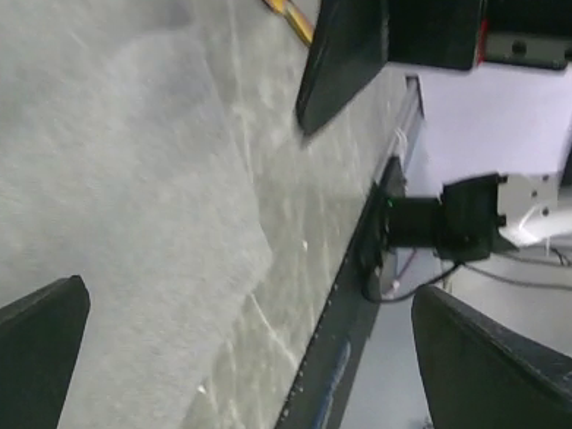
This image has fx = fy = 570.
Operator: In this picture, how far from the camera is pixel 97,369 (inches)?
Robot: About 10.0in.
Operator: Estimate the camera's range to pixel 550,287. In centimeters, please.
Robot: About 102.8cm.
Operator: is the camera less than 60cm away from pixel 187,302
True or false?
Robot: True.
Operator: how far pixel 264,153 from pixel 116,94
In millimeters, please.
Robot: About 157mm.
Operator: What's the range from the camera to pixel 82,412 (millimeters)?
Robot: About 246mm.
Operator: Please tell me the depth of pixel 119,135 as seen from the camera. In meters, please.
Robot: About 0.268m.
